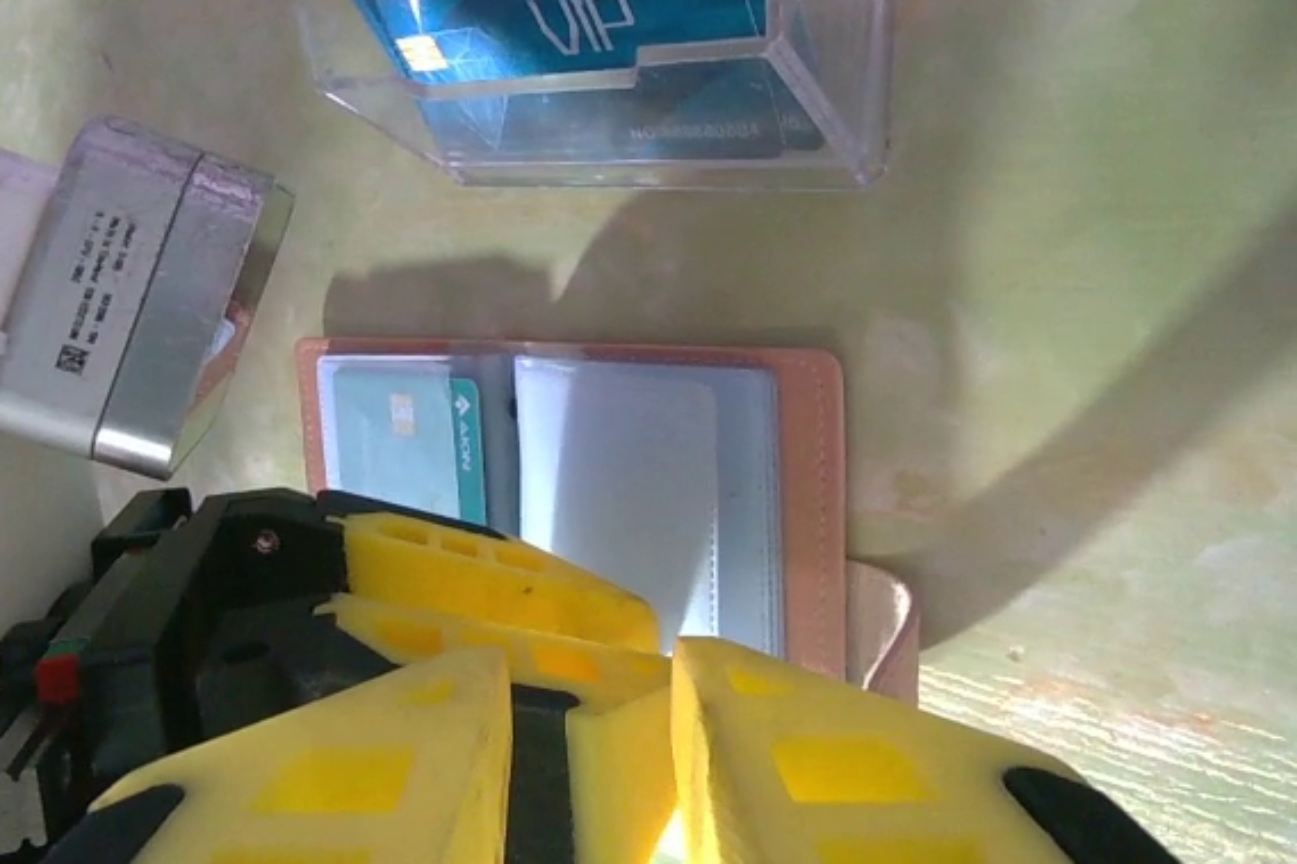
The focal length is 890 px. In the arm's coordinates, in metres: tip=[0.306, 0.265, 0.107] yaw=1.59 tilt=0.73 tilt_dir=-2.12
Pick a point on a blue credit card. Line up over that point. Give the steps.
Blue credit card: at (570, 5)
Where the gripper would land: (888, 498)
Gap right in the image ~ -0.044 m
Gap up in the image ~ 0.092 m
Image right, in the arm's axes = (cos(yaw), sin(yaw)) = (cos(1.59), sin(1.59)) = (-0.019, 1.000)
Image up, in the arm's axes = (-sin(yaw), cos(yaw)) = (-1.000, -0.019)
Move = gap right * image right + gap up * image up = -0.044 * (-0.019, 1.000) + 0.092 * (-1.000, -0.019) = (-0.091, -0.046) m
Goal = tip + move = (0.306, 0.265) + (-0.091, -0.046) = (0.215, 0.219) m
Distance to move = sqrt((-0.091)**2 + (-0.046)**2) = 0.102 m
Lined up before the move (within 0.02 m)? 0.102 >= 0.02, so no
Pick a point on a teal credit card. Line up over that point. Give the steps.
Teal credit card: at (397, 438)
Where the gripper would land: (888, 498)
Gap right in the image ~ -0.121 m
Gap up in the image ~ 0.002 m
Image right, in the arm's axes = (cos(yaw), sin(yaw)) = (cos(1.59), sin(1.59)) = (-0.019, 1.000)
Image up, in the arm's axes = (-sin(yaw), cos(yaw)) = (-1.000, -0.019)
Move = gap right * image right + gap up * image up = -0.121 * (-0.019, 1.000) + 0.002 * (-1.000, -0.019) = (0.000, -0.121) m
Goal = tip + move = (0.306, 0.265) + (0.000, -0.121) = (0.306, 0.144) m
Distance to move = sqrt(0.000**2 + (-0.121)**2) = 0.121 m
Lined up before the move (within 0.02 m)? 0.121 >= 0.02, so no
